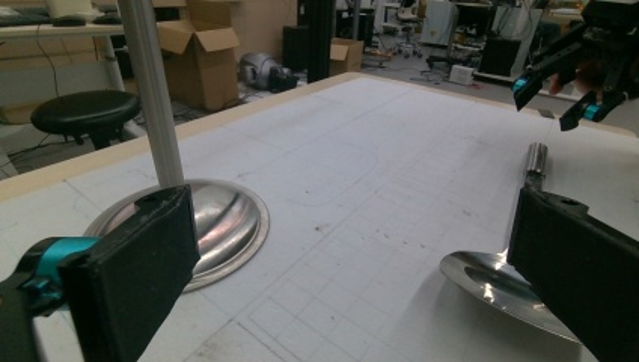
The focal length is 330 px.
Tell me the distance from the viewpoint to pixel [550, 26]. In meters, please. No need to be exact.
~3.47 metres
Estimate the camera's range to pixel [255, 94]. In meters, please. No need to be exact.
~2.52 metres
How far is pixel [489, 127] from me, looking through this camera (meters)? No need to be exact.
~0.51 metres
Which is the closer of the two, pixel [293, 151] or pixel [231, 189]?
pixel [231, 189]
Based on this photo, what's the distance between pixel [231, 189] and pixel [489, 127] (meters)? No need to be exact.
~0.42 metres
How far is pixel [255, 94] to pixel [550, 26] (meters)? No need to be exact.
~3.28 metres
Which is farther from the spot the photo was taken from, pixel [377, 52] or pixel [504, 275]?
pixel [377, 52]
How far do you reckon pixel [377, 52] is from pixel [293, 151] (meters)? No need to be exact.
~3.95 metres
